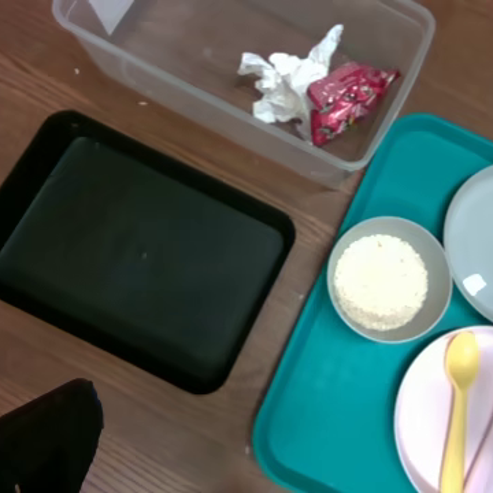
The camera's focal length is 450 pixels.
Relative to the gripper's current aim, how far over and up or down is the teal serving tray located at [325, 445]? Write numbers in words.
Right one centimetre, then down twenty-nine centimetres
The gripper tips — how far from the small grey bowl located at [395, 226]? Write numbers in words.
Thirty-six centimetres
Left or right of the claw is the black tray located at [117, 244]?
Left
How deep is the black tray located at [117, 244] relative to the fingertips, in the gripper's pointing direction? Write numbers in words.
Thirty-three centimetres
